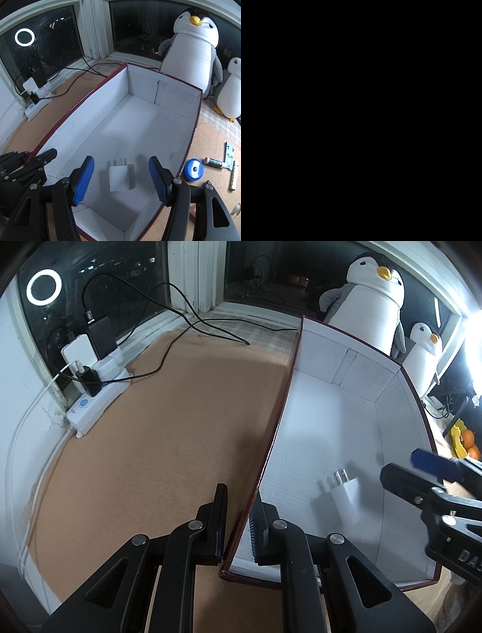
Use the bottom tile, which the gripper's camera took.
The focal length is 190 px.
Please tell me whether the surface at <275, 562> or the white plug charger at <346, 497> is farther from the camera. The white plug charger at <346, 497>.
Check whether the distance from the camera to the surface at <102, 497> is below 27 centimetres. (Y/N) Y.
camera distance: the surface at <212, 367> less than the surface at <189, 464>? (Y/N) N.
Quick one: depth of the surface at <349, 362>? 24.4 centimetres.
